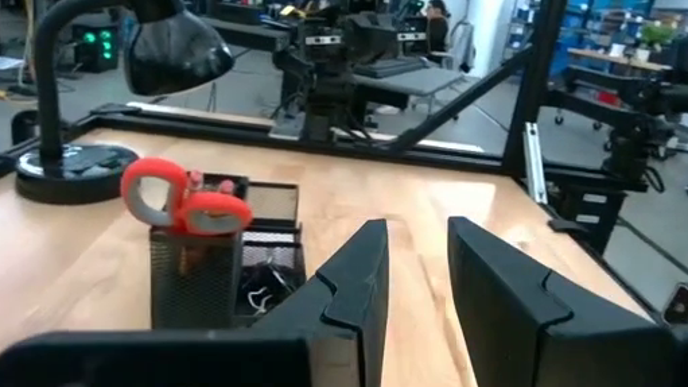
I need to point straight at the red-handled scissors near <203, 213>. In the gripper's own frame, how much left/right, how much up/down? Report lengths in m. left by 0.109 meters / down by 0.062 meters
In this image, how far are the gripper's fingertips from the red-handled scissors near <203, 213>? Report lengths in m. 0.179 meters
